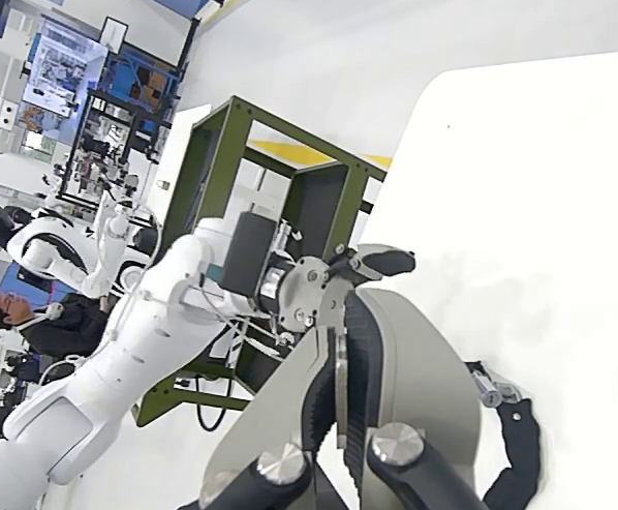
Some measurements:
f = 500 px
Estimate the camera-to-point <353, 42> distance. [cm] roughly 262 cm
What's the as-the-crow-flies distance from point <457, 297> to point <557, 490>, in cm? roughly 25 cm
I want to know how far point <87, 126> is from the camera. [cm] roughly 453 cm
